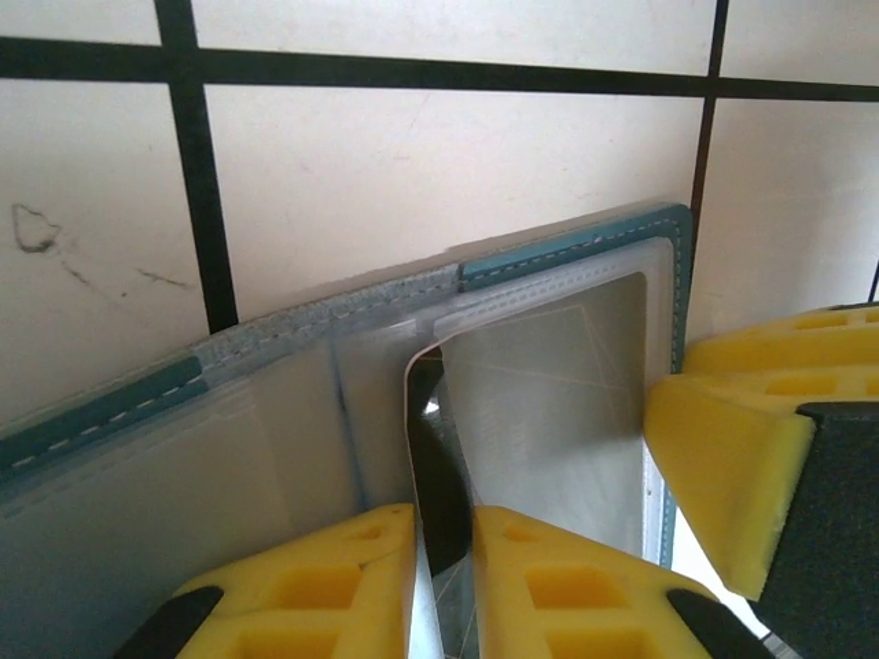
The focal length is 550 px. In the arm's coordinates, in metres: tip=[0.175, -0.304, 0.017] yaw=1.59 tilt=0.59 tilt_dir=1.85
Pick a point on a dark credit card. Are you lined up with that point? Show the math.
Dark credit card: at (437, 453)
Spot straight below the gripper: (433, 519)
Gap right in the image ≈ 0.002 m
Gap up in the image ≈ 0.013 m
Image right, in the arm's axes = (cos(yaw), sin(yaw)) = (cos(1.59), sin(1.59)) = (-0.019, 1.000)
Image up, in the arm's axes = (-sin(yaw), cos(yaw)) = (-1.000, -0.019)
Move = gap right × image right + gap up × image up = 0.002 × (-0.019, 1.000) + 0.013 × (-1.000, -0.019) = (-0.013, 0.002) m
New position = tip + move = (0.175, -0.304) + (-0.013, 0.002) = (0.162, -0.302) m
Length of the move = √((-0.013)² + 0.002²) = 0.013 m
Lined up (within 0.02 m)? 0.013 < 0.02, so yes
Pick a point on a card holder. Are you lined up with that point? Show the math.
Card holder: at (577, 250)
Spot straight below the gripper: (433, 519)
Gap right in the image ≈ 0.034 m
Gap up in the image ≈ 0.045 m
Image right, in the arm's axes = (cos(yaw), sin(yaw)) = (cos(1.59), sin(1.59)) = (-0.019, 1.000)
Image up, in the arm's axes = (-sin(yaw), cos(yaw)) = (-1.000, -0.019)
Move = gap right × image right + gap up × image up = 0.034 × (-0.019, 1.000) + 0.045 × (-1.000, -0.019) = (-0.046, 0.033) m
New position = tip + move = (0.175, -0.304) + (-0.046, 0.033) = (0.129, -0.271) m
Length of the move = √((-0.046)² + 0.033²) = 0.057 m
Lined up (within 0.02 m)? 0.057 ≥ 0.02, so no
